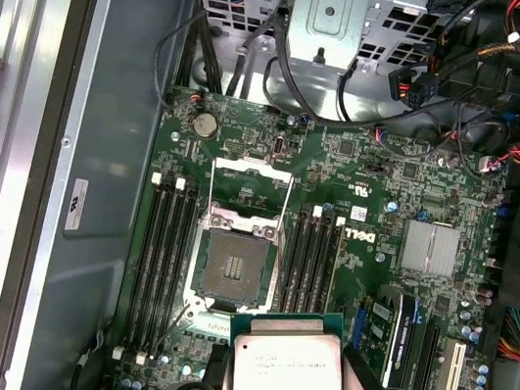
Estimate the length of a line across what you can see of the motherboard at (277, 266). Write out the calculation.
True size ≈ 30.7 cm
Edges: (134, 237), (484, 310)
Size in the image = √((484 − 134)² + (310 − 237)²) = 358 px
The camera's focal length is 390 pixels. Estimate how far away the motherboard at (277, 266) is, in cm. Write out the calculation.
Depth = focal length × true size ÷ size in the image = 390 × 30.7 ÷ 358 = 33.4 cm
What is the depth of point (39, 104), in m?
0.361
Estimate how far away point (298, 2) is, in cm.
25.5
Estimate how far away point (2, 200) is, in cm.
36.1
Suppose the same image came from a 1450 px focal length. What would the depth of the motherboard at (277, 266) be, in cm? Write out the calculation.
Depth = focal length × true size ÷ size in the image = 1450 × 30.7 ÷ 358 = 124.3 cm
